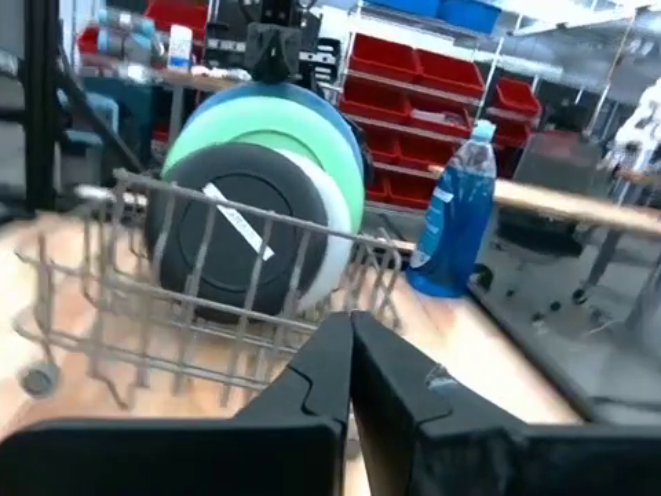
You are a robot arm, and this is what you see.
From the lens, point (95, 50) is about 221 cm away.
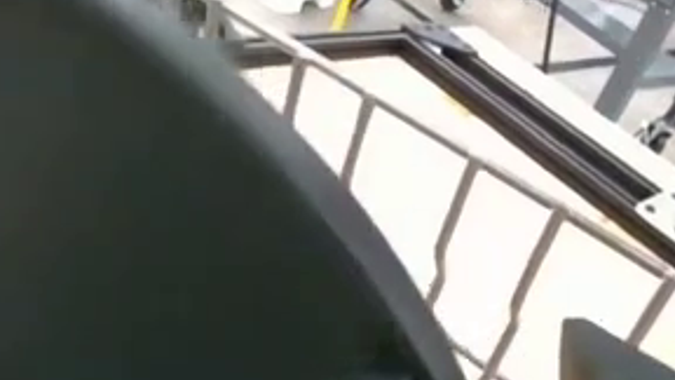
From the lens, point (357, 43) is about 73 cm away.
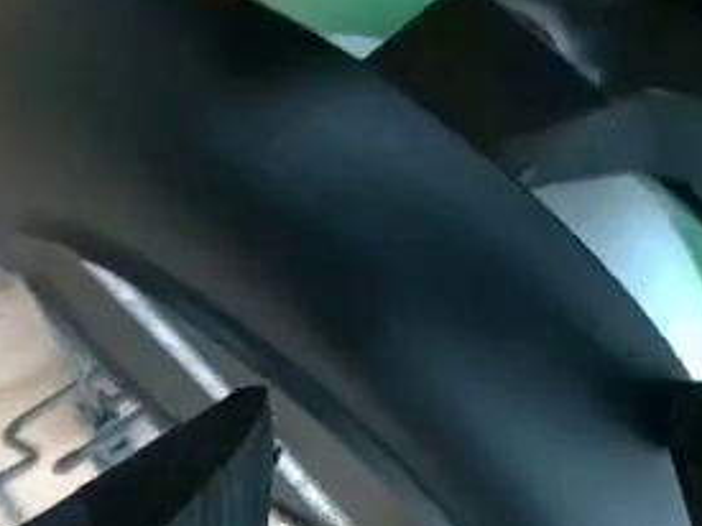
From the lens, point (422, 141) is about 11 cm away.
